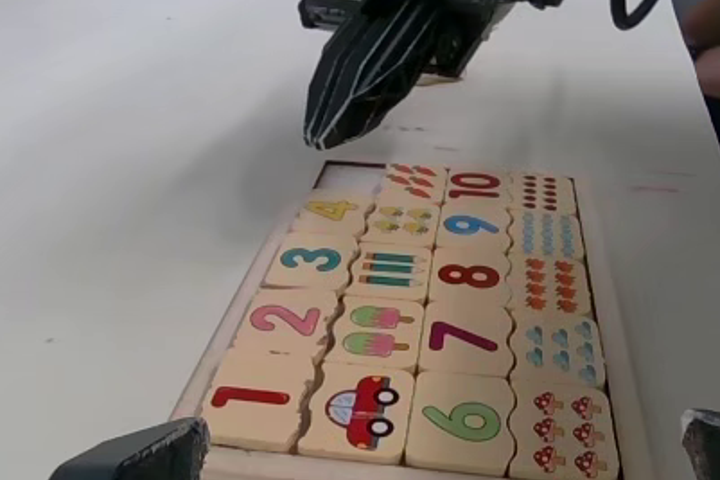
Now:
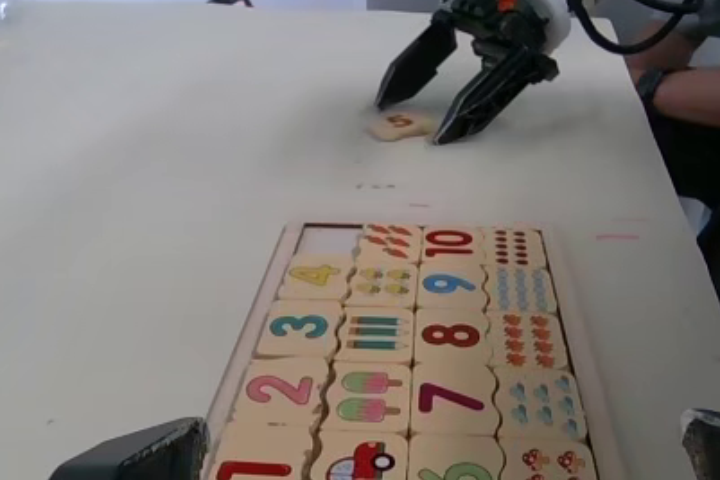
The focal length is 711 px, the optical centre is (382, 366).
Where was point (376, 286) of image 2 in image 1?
[394, 224]
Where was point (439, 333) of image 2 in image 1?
[456, 273]
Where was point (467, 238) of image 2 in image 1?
[494, 181]
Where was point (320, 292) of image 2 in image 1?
[335, 226]
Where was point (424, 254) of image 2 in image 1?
[448, 195]
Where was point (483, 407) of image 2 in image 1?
[497, 348]
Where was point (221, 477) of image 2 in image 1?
[216, 402]
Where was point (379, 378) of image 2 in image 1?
[390, 314]
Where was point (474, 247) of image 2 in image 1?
[501, 190]
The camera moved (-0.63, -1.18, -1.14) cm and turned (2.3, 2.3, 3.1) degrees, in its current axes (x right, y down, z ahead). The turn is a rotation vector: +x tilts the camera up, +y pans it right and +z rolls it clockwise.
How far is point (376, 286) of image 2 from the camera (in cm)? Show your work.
Same point in image 1: (394, 224)
Lens distortion: small
With the camera's turn undone = (394, 224) rotated by (-2.3, -2.3, -3.1) degrees = (359, 254)
Shift in y = 254 − 286 = -32 px
Pixels from centre = 254 − 366 = -112 px
Depth = (focal length × move down − pixels from centre × move ahead) / shift = (711 × (-1.18) − (-112) × (-1.14)) / (-32) = (-838.98 − 127.68) / (-32) = -966.66 / (-32) = 30.2 cm
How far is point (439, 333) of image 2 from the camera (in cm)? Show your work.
Same point in image 1: (456, 273)
Lens distortion: small
With the camera's turn undone = (456, 273) rotated by (-2.3, -2.3, -3.1) degrees = (423, 299)
Shift in y = 299 − 333 = -34 px
Pixels from centre = 299 − 366 = -67 px
Depth = (focal length × move down − pixels from centre × move ahead) / shift = (711 × (-1.18) − (-67) × (-1.14)) / (-34) = (-838.98 − 76.38) / (-34) = -915.36 / (-34) = 26.9 cm
